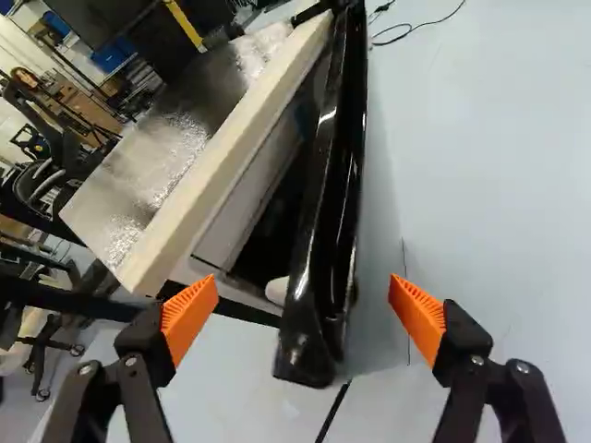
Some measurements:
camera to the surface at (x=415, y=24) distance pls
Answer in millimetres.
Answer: 1713
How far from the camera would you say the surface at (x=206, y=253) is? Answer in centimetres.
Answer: 29.8
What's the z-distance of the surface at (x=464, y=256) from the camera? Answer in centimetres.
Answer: 79.9
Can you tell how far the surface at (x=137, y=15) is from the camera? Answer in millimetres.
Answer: 2526
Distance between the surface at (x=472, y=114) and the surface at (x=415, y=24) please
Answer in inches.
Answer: 49.1
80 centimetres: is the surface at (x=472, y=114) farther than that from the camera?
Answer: Yes.
